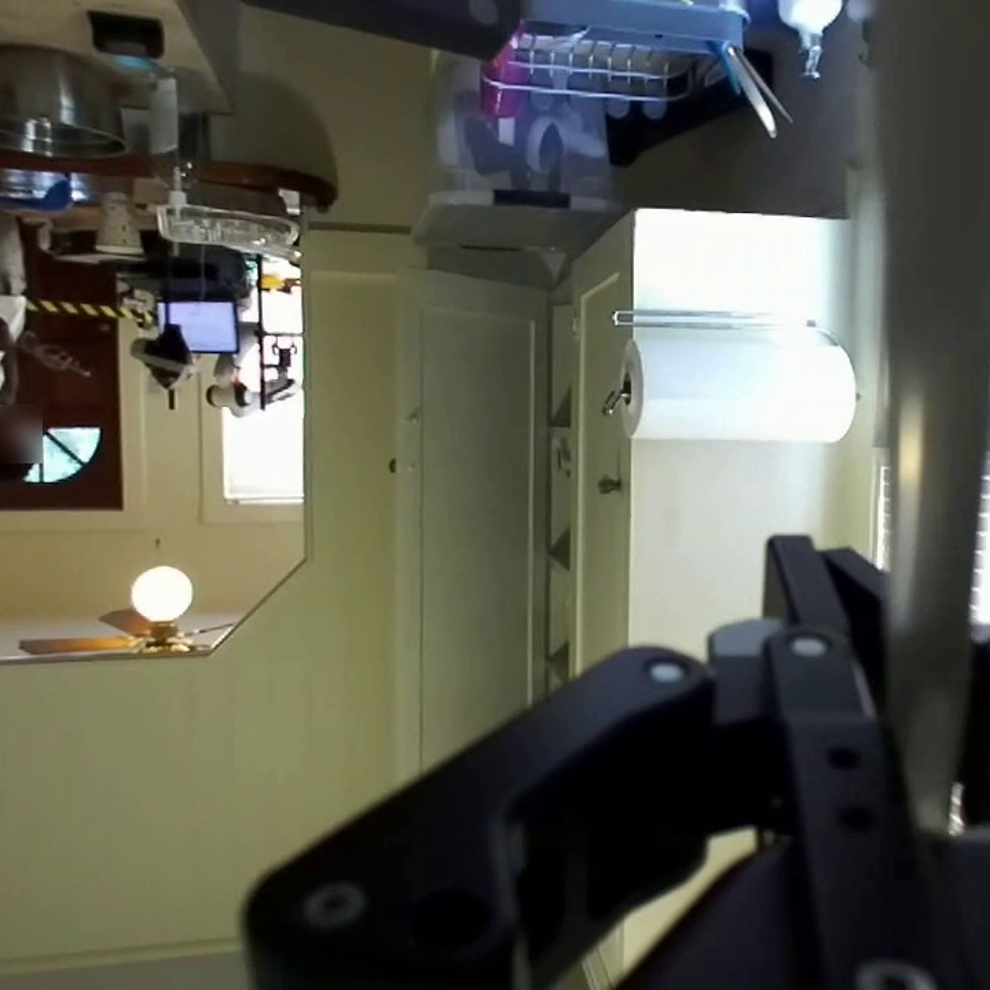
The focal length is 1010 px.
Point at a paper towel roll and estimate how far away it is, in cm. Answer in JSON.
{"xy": [740, 389], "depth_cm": 128.5}
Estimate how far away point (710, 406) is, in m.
1.274
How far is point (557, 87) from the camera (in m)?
1.557
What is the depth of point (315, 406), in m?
2.052
